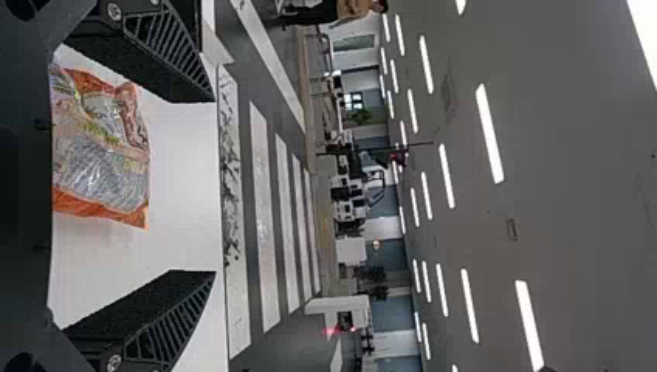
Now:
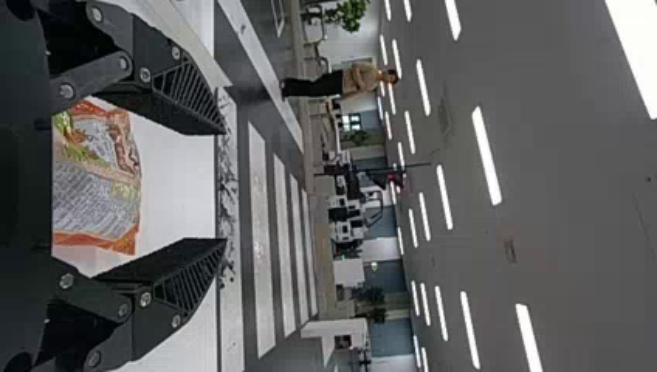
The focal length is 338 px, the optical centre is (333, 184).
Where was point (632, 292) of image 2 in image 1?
[630, 268]
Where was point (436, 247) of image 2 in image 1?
[437, 225]
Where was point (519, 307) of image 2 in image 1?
[519, 283]
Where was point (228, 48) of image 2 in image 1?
[227, 23]
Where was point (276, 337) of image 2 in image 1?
[281, 313]
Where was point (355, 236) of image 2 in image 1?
[357, 215]
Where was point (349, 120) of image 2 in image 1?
[351, 98]
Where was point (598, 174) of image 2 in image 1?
[602, 152]
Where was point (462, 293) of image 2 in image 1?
[463, 270]
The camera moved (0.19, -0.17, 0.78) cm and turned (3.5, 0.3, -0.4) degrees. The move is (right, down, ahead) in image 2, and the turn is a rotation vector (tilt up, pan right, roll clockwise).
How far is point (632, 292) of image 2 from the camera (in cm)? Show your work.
In image 1: (630, 268)
Lens distortion: small
Corrected for the turn = (630, 268) rotated by (-3.5, -0.3, 0.4) degrees = (631, 292)
Disparity in x = 631 - 632 = -1 px, too small to triangulate
Depth ≈ 213.8 cm
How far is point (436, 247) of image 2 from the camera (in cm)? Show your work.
In image 1: (437, 225)
Lens distortion: small
Corrected for the turn = (437, 225) rotated by (-3.5, -0.3, 0.4) degrees = (436, 247)
Disparity in x = 436 - 436 = 0 px, too small to triangulate
Depth ≈ 785.1 cm
